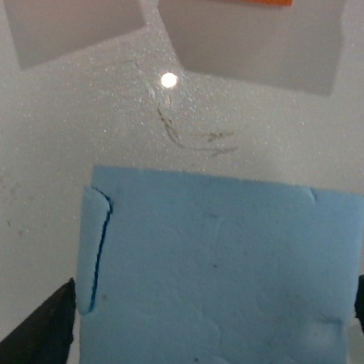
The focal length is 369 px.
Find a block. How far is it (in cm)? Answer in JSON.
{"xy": [215, 301], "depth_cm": 7.6}
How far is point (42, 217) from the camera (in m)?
0.154
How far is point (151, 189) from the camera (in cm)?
8.2
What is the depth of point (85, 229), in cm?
8.3
